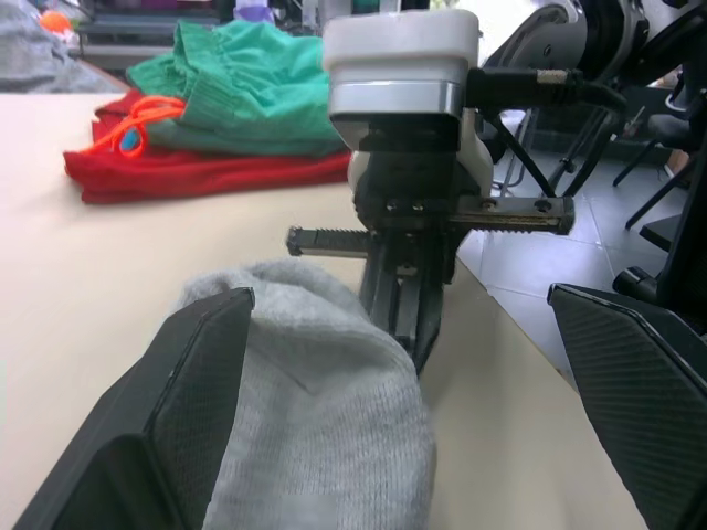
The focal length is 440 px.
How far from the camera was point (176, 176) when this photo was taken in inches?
12.26

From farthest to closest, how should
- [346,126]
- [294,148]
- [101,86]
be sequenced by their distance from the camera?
[101,86]
[294,148]
[346,126]

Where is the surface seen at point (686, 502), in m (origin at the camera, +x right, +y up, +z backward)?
(0.047, -0.034, -0.061)

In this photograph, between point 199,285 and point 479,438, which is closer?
point 199,285

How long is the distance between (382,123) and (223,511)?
121mm

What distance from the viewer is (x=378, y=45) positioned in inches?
4.82

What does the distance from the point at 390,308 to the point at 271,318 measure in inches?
2.74

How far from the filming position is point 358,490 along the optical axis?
10.8 cm

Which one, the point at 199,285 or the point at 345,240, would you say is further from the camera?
the point at 345,240

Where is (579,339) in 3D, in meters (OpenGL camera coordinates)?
(0.048, -0.016, -0.091)

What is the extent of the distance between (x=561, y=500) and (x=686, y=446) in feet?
0.356

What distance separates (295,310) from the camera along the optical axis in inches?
4.16

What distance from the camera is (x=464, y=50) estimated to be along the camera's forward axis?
120 mm

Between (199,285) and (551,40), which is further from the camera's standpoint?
(551,40)

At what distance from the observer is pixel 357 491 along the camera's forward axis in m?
0.108

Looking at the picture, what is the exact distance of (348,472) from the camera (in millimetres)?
111

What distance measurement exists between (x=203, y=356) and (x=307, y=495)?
0.216 feet

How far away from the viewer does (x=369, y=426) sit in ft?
0.367

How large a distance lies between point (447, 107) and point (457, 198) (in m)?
0.055

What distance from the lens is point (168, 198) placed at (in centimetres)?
33.2

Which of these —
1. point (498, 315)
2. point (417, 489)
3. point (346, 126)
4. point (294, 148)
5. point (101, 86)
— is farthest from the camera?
point (101, 86)

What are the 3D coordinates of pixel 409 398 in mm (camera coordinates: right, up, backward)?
(14, -34, -110)

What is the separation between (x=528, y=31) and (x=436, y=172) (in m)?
0.152
